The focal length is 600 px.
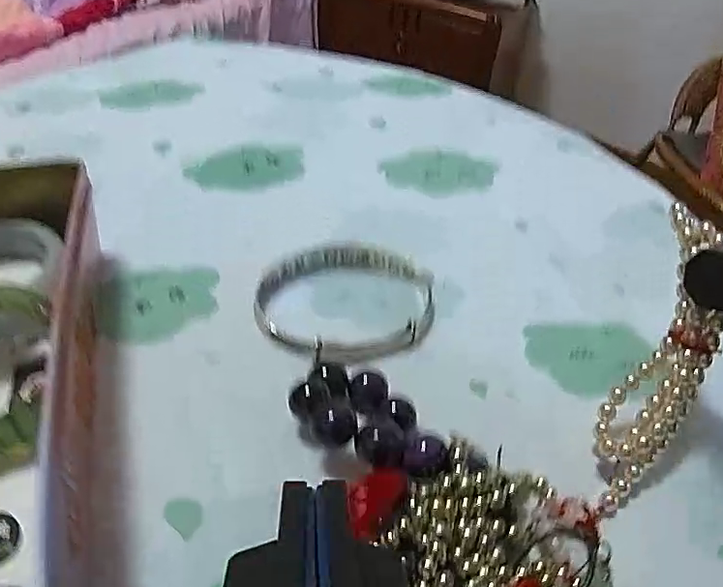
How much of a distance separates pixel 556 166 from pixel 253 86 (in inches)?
8.25

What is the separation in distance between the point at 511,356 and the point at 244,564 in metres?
0.162

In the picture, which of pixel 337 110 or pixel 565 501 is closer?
pixel 565 501

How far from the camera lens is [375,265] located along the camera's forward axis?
261mm

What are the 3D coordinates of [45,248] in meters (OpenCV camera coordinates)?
(-0.130, -0.021, 0.223)

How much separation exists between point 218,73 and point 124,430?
30.6 centimetres

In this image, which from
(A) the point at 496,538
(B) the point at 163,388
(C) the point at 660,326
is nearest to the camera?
(A) the point at 496,538

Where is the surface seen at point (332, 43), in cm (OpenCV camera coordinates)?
(-7.1, -72.5, 161.6)

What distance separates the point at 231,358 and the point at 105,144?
0.616 feet

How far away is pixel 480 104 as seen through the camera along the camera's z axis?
41.2cm

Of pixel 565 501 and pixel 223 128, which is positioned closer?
pixel 565 501

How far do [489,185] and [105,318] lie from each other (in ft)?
0.710

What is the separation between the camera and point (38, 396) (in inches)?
7.03

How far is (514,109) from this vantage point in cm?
41.8

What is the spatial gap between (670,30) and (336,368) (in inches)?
72.66

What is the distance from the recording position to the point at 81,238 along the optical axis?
196 millimetres

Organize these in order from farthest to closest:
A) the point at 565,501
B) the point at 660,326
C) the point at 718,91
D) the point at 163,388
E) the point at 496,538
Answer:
the point at 718,91 → the point at 660,326 → the point at 163,388 → the point at 565,501 → the point at 496,538

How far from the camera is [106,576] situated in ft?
0.453

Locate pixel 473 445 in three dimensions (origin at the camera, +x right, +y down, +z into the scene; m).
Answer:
(0.038, 0.050, 0.193)

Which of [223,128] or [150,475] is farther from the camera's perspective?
[223,128]

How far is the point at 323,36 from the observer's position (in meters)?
1.613

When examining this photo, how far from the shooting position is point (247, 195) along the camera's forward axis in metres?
0.294

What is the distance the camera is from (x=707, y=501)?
17.5 cm
